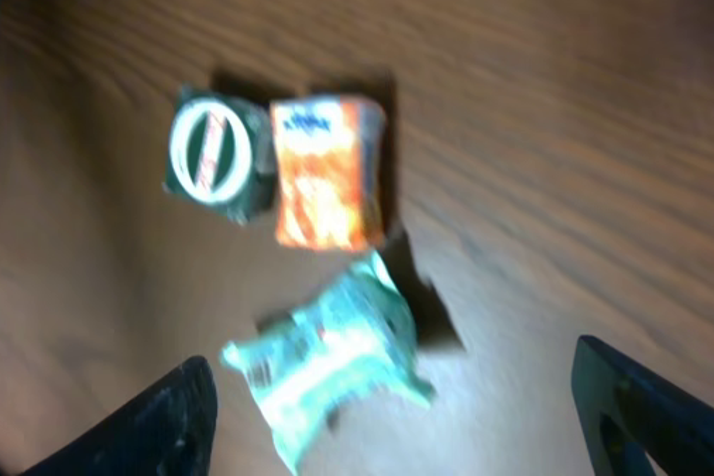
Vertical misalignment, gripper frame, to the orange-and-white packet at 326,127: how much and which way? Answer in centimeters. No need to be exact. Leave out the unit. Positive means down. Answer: -2
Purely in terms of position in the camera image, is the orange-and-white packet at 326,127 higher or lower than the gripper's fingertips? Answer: higher
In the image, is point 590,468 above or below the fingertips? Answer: below
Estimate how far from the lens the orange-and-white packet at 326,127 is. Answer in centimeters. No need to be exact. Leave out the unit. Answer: 22
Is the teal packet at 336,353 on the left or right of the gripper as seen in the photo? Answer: left
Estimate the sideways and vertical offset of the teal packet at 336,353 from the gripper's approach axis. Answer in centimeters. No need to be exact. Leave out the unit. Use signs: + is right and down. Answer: -2, 8
